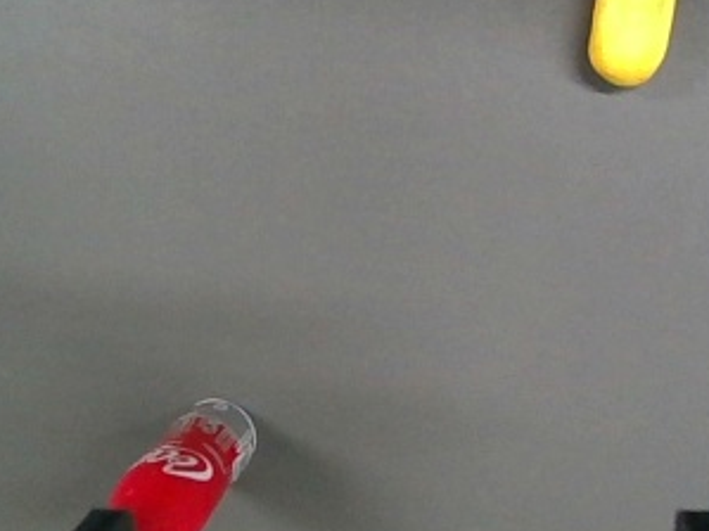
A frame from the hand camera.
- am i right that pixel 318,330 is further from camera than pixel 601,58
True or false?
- true
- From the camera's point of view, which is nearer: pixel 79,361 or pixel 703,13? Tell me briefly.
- pixel 703,13
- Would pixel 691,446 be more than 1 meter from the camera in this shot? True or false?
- false
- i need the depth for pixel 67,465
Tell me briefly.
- 0.632 meters, roughly.
